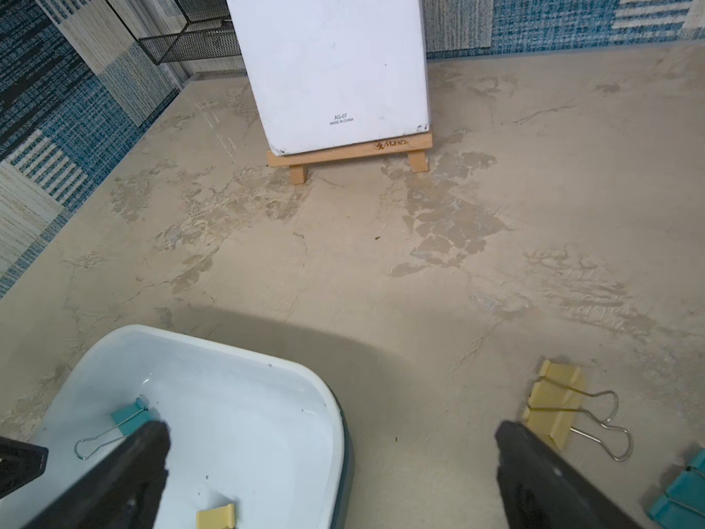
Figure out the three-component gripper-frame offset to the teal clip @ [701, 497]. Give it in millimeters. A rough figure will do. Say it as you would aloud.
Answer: two hundred nine millimetres right; one hundred seventeen millimetres down; fifty-five millimetres forward
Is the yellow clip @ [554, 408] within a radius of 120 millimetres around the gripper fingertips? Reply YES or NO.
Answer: NO
